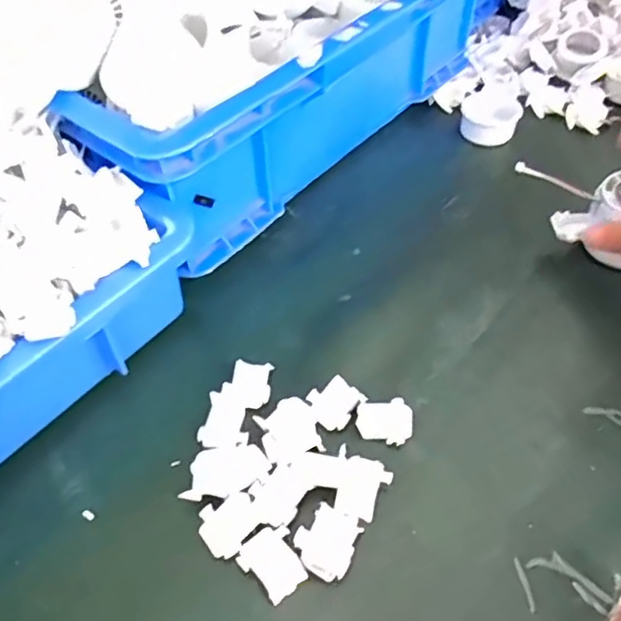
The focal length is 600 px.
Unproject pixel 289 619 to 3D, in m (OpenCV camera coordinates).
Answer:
(-0.011, 0.155, 0.303)

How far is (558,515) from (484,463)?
0.046 meters

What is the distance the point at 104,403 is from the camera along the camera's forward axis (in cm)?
39.6

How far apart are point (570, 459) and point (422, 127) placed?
35.4 centimetres

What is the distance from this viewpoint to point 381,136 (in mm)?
575

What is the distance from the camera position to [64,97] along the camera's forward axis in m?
0.395

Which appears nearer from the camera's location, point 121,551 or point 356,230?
point 121,551

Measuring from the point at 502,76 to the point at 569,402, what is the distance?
37.9cm

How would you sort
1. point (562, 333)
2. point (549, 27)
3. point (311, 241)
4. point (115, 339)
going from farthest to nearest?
point (549, 27) > point (311, 241) > point (562, 333) > point (115, 339)

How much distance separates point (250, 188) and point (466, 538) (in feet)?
0.966

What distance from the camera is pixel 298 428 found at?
0.366 meters

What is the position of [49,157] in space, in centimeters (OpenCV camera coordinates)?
(-16.3, -9.6, 37.7)

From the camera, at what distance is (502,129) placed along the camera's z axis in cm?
55.5

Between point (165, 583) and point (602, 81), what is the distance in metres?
0.579

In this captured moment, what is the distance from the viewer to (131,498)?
347 millimetres

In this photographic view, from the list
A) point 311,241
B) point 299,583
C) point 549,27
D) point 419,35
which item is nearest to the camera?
point 299,583

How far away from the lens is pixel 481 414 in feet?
1.225

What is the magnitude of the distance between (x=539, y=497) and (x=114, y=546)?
0.237 m

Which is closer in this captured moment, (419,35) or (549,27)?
(419,35)

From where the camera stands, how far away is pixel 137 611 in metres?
0.307

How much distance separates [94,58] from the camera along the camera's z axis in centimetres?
41.3

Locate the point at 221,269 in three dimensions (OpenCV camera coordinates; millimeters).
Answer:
(-70, -32, 470)

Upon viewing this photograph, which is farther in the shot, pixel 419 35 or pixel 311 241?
pixel 419 35
